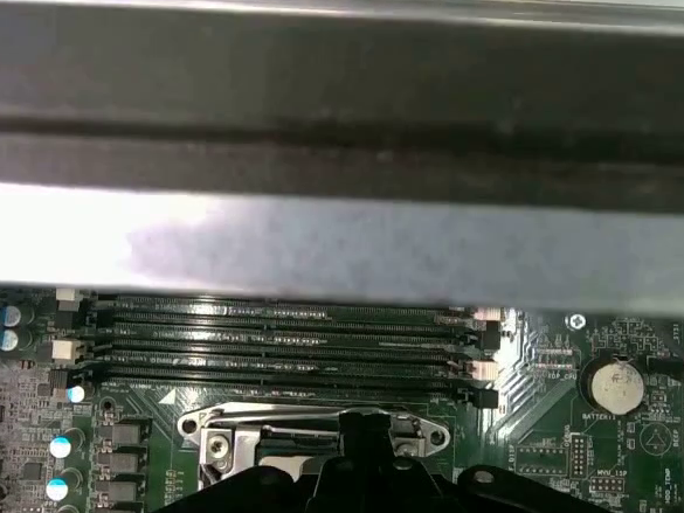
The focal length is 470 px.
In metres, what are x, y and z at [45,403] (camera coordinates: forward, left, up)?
(0.173, 0.113, -0.056)

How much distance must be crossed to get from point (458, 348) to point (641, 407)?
0.250 feet

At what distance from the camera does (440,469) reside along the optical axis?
0.175m

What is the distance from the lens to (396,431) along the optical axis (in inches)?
6.73

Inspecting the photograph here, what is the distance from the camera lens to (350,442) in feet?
0.423

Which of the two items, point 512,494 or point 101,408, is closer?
point 512,494

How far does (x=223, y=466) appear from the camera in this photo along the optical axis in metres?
0.169

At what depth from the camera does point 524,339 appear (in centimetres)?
17.9

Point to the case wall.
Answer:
(337, 240)

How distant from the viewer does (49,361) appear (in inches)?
6.83

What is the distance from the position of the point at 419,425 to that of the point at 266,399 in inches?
2.30

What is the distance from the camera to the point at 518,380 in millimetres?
178

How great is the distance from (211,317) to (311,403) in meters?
0.050

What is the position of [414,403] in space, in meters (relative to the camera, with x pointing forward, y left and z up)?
(0.176, -0.027, -0.056)

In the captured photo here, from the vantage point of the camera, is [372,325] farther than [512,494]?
Yes

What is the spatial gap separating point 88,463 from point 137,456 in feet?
0.071

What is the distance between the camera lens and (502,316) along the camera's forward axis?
6.56 inches
